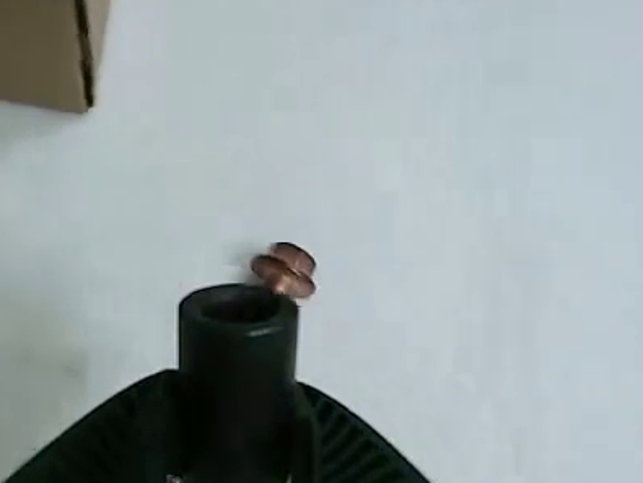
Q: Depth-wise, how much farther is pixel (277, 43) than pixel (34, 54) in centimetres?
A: Approx. 5.1 cm.
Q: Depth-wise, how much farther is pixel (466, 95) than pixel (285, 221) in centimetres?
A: Approx. 3.9 cm.
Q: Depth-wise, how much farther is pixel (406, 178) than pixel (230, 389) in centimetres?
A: Approx. 13.9 cm.
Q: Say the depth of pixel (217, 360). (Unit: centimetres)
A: Approx. 11.4 cm.
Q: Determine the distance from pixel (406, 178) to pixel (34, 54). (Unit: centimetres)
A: Approx. 12.4 cm.
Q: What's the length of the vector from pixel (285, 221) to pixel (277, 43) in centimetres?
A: Approx. 7.1 cm.
